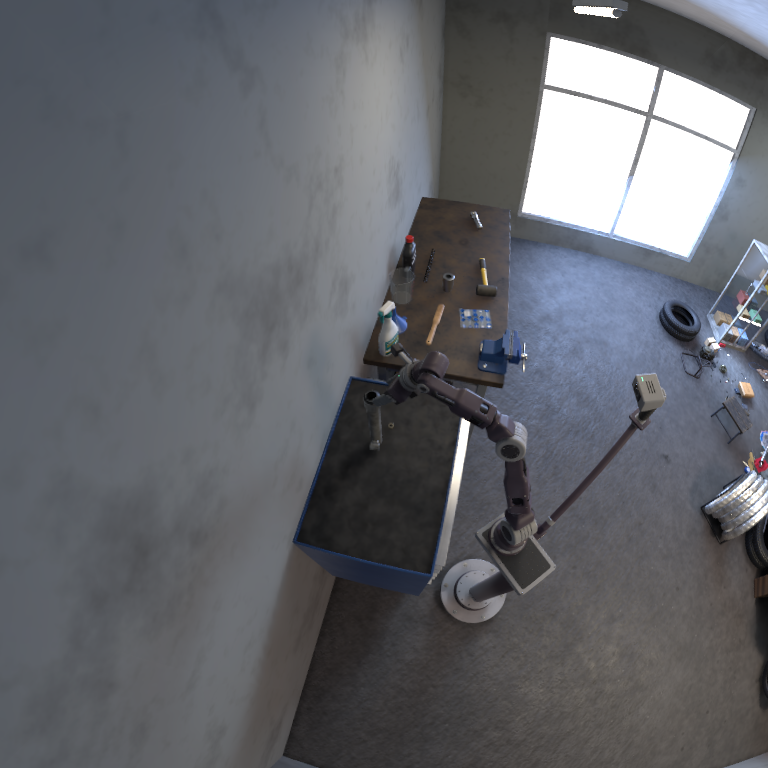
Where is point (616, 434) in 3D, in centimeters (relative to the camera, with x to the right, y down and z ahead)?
(161.5, 35.1, 240.0)

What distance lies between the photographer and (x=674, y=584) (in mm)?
1766

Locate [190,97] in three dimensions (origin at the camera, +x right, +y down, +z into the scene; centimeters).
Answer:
(-26.6, -39.3, 39.5)

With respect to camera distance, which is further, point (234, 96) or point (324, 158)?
point (324, 158)

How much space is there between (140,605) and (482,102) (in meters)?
3.698

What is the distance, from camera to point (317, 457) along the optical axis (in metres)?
1.324

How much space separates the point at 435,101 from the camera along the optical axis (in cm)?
238.1

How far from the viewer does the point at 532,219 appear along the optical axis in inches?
136.91

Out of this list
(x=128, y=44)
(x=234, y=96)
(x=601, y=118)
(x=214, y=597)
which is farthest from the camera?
(x=601, y=118)

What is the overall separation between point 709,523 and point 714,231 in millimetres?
2854

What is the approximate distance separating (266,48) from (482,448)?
2303 mm

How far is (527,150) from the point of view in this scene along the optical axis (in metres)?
2.911

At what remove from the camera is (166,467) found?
0.540 meters

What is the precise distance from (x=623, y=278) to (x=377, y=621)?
368.1cm

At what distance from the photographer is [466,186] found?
11.115 ft

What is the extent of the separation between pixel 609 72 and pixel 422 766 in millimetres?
4849

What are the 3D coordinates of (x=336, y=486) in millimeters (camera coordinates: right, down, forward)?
(-161, 348, 1303)

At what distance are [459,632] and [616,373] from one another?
2181 mm

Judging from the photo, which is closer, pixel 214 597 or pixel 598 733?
pixel 214 597

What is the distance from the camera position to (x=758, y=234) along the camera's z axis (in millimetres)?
2543

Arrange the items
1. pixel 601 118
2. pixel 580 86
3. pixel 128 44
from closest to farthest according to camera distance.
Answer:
pixel 128 44
pixel 580 86
pixel 601 118

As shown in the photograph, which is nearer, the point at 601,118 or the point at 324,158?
the point at 324,158

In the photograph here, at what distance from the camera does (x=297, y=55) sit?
60.2cm
